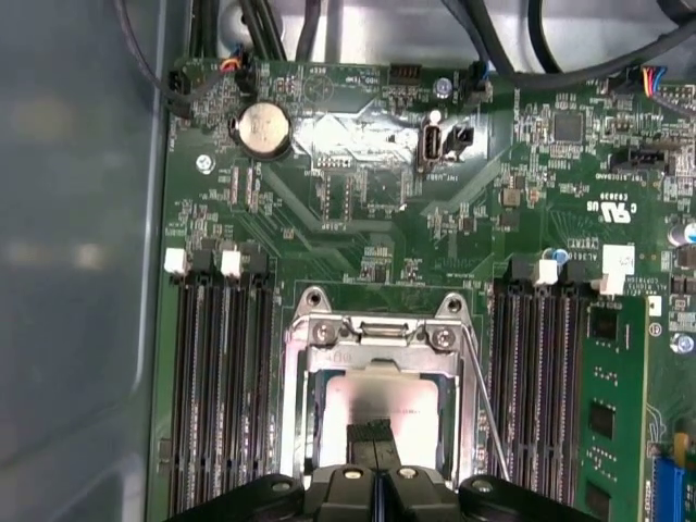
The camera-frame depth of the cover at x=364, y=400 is 16.3 cm.
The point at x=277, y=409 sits 16.9 cm from the camera.
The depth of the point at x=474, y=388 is 16.8 cm.
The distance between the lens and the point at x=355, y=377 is 16.4 cm.
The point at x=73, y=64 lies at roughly 11.8 cm from the camera.
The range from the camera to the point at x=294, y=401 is 16.8 cm.
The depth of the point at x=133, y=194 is 15.5 cm.
